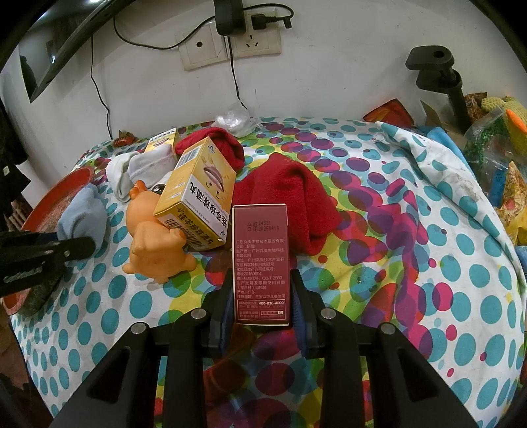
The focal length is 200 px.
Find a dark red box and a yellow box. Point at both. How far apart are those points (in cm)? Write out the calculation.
Dark red box: at (260, 244), depth: about 9.8 cm
Yellow box: at (196, 198), depth: about 13.0 cm
Difference across the image: about 5.1 cm
Depth difference = 13.0 - 9.8 = 3.2 cm
Total distance = sqrt(difference across the image^2 + depth difference^2) = sqrt(5.1^2 + 3.2^2) = 6.0 cm
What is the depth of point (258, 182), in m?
0.143
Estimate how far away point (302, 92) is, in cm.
27.6
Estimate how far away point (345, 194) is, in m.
0.178
